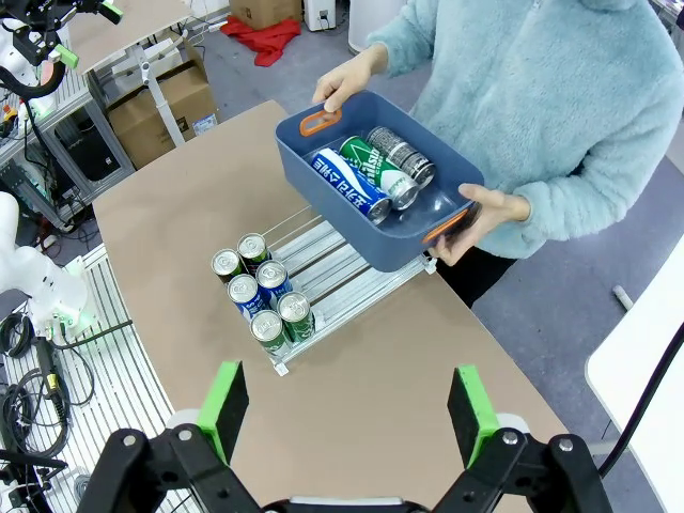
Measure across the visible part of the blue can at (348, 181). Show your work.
True span ≈ 14.2 cm
Opposite edges: (317, 153), (386, 215)
Span in pixels = √((386 - 317)² + (215 - 153)²) = 93 px
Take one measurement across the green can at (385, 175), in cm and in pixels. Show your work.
True span ≈ 14.5 cm
Opposite edges: (348, 138), (411, 202)
Span in pixels = √((411 - 348)² + (202 - 138)²) = 90 px
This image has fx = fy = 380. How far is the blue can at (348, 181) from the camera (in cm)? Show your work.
Distance from the camera = focal length · true span / span in pixels = 380 · 14.2 / 93 = 58.0 cm
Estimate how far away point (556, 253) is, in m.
1.822
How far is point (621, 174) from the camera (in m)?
0.476
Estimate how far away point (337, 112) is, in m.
0.590
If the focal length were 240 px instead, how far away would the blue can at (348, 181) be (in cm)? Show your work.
Distance from the camera = focal length · true span / span in pixels = 240 · 14.2 / 93 = 36.6 cm
